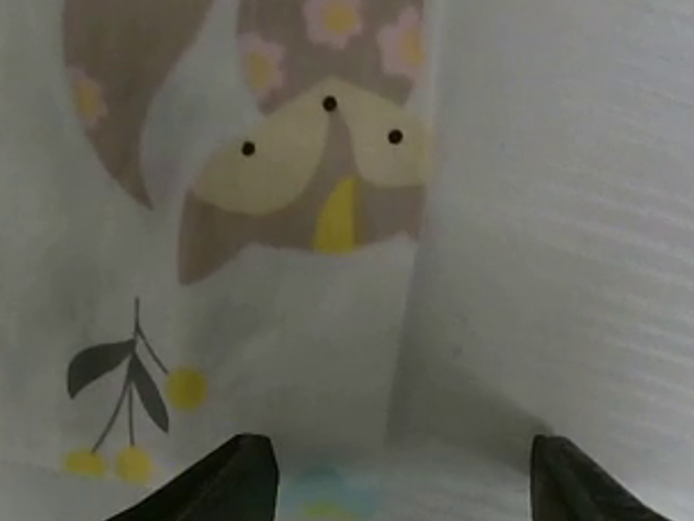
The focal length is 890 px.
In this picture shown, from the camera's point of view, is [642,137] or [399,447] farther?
[399,447]

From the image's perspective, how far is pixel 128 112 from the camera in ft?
0.471

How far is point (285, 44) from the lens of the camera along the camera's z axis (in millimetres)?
136

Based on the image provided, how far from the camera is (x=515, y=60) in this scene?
129mm

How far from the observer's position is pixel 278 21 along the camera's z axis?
136 millimetres

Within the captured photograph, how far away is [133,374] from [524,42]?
8.4 cm

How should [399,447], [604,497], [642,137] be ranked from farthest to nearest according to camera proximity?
[399,447], [642,137], [604,497]

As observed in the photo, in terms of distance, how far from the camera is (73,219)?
0.150m

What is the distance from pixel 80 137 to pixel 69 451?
56mm

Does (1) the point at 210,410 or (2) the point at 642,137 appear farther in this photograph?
(1) the point at 210,410

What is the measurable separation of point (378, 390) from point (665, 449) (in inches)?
1.88

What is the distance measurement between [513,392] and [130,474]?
70 mm

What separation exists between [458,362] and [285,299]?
0.030 meters

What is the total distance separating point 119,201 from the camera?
0.148m

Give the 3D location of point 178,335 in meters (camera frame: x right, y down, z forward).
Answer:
(-0.028, 0.013, 0.151)

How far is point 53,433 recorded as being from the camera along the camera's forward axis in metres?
0.161

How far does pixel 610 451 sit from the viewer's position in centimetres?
14.0

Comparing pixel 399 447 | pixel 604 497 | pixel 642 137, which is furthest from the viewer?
pixel 399 447

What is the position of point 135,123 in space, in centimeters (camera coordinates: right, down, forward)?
(-3.2, -2.1, 14.4)

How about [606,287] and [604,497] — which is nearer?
[604,497]

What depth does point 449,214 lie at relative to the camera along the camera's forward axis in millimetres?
137

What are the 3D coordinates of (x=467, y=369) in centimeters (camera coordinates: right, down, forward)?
(1.9, 1.8, 14.2)

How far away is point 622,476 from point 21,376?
0.105 meters
